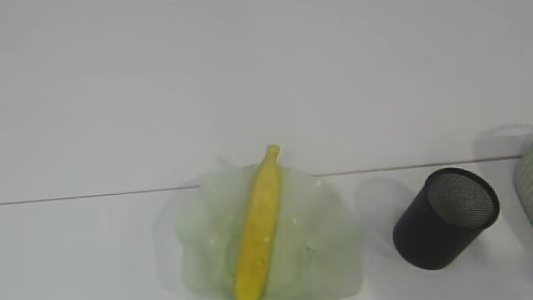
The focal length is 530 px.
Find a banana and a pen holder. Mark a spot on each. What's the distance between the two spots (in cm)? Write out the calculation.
Banana: pixel (264, 195), depth ~ 63.1 cm
Pen holder: pixel (455, 206), depth ~ 60.9 cm
Gap across the image ~ 21.6 cm
Depth gap = 63.1 - 60.9 = 2.2 cm
Distance = sqrt(gap across the image**2 + depth gap**2) = sqrt(21.6**2 + 2.2**2) = 21.7 cm
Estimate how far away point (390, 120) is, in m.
0.774
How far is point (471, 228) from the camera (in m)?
0.565
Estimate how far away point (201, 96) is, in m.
0.780
